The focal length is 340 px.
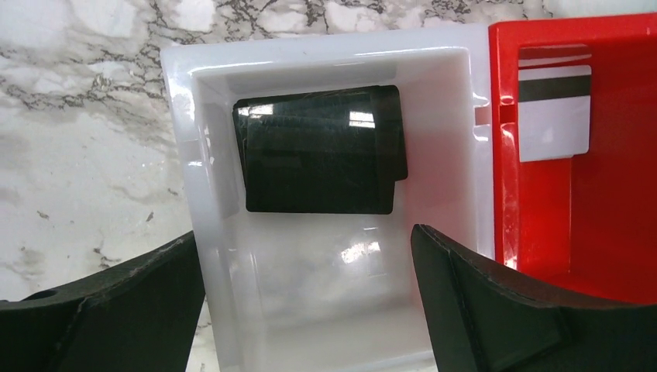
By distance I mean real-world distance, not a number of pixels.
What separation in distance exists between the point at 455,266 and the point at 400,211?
0.116 meters

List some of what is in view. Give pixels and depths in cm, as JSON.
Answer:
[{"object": "red bin", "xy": [613, 216], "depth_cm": 20.9}, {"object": "white bin", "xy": [325, 294], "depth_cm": 21.8}]

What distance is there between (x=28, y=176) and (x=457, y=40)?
22.5 cm

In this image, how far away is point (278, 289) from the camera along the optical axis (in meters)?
0.213

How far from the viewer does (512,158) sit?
138 millimetres

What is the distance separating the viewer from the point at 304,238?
0.688 ft

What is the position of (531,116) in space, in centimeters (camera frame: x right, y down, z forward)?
(12.3, -4.5, 20.4)

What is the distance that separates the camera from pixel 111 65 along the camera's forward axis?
178 mm

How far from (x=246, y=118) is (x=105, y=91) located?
85mm

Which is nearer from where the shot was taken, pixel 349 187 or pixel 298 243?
pixel 349 187

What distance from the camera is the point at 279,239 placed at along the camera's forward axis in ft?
0.681

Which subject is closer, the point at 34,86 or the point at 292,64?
the point at 292,64

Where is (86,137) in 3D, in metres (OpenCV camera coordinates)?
(-0.134, -0.029, 0.182)

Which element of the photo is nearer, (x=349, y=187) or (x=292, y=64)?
(x=292, y=64)

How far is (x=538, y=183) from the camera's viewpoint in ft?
0.749

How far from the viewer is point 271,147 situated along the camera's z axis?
0.167 meters

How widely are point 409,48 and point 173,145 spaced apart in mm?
137

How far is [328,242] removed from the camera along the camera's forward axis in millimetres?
213
